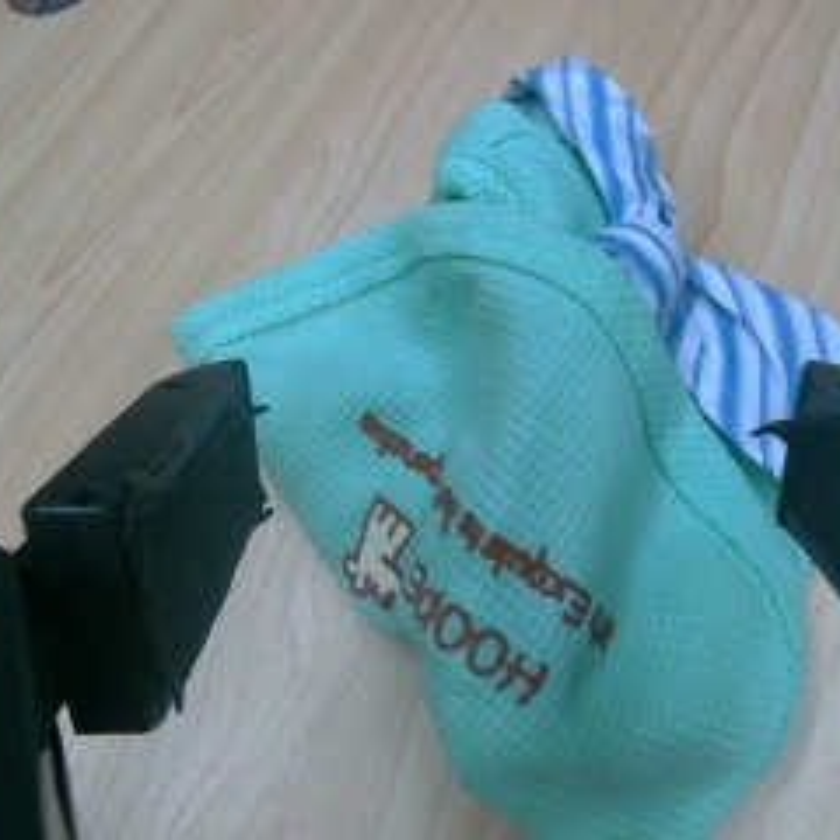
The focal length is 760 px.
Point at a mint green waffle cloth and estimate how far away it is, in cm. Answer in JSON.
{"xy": [519, 491], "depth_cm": 15.0}
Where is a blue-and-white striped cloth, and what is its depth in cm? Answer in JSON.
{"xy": [740, 330], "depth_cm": 18.6}
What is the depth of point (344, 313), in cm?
20.4
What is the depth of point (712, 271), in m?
0.190
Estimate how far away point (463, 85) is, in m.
0.254
